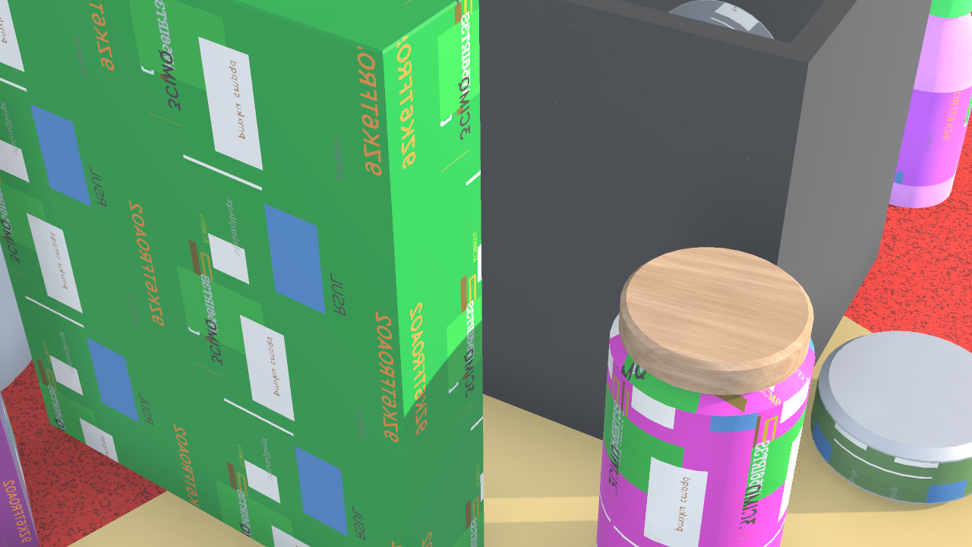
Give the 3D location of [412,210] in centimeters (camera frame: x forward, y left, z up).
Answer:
(44.8, 2.3, 2.0)

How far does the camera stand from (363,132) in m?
0.43

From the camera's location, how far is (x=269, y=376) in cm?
53.0

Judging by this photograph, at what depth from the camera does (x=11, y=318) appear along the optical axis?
2.212 ft

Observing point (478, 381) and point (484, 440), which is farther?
point (484, 440)

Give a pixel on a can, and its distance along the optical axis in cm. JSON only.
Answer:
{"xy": [897, 416], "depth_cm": 61.6}

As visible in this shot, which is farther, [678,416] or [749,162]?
[749,162]

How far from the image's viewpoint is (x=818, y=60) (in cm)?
50.3

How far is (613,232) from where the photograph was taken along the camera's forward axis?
22.82 inches

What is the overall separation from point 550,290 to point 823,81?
0.16 meters

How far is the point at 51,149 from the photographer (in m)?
0.53

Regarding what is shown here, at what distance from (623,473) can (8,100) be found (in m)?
0.27

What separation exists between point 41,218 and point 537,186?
20.3cm

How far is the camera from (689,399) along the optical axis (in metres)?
0.48

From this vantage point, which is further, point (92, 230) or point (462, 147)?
point (92, 230)

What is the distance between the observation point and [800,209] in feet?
1.81

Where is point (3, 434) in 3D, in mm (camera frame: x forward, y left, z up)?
(563, 194, -65)

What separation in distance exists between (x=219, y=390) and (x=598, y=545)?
0.539 feet
